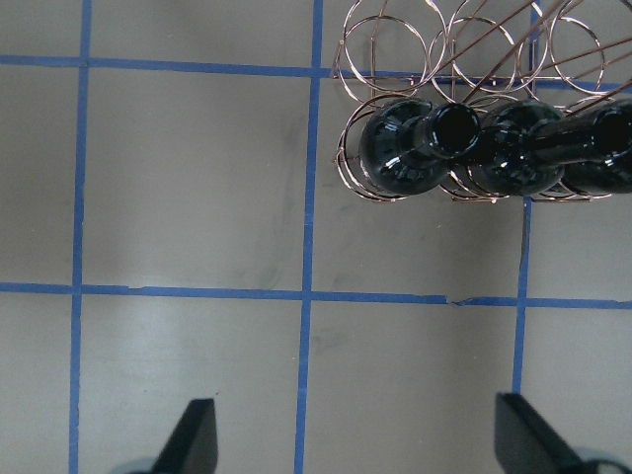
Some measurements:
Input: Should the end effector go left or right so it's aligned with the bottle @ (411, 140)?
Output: right
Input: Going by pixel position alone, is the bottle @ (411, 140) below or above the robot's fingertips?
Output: above
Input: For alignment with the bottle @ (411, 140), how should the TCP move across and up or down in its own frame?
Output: 4.9 cm to the right and 10.9 cm up
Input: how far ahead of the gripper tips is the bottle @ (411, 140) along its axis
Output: 15.3 cm
